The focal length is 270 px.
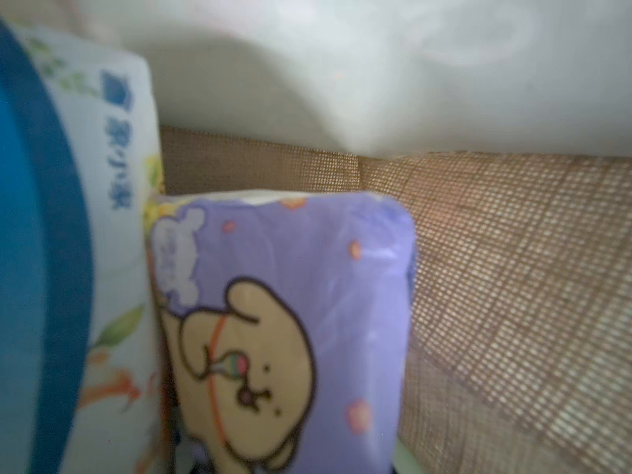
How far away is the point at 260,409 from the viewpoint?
5.9 cm

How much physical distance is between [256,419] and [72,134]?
0.069 m

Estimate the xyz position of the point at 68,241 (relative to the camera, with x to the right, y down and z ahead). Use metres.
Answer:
(-0.050, 0.001, 0.050)

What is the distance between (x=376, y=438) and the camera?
0.061 meters

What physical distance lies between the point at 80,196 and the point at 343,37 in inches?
2.48

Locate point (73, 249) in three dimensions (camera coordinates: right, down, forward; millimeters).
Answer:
(-50, 2, 50)

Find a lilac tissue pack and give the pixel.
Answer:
(299, 312)

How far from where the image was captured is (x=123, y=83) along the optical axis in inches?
2.22

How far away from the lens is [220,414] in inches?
2.36

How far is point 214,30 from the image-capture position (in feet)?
0.173

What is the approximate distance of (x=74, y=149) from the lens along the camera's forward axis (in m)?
0.050

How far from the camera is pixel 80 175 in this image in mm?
51

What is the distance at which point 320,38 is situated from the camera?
56mm
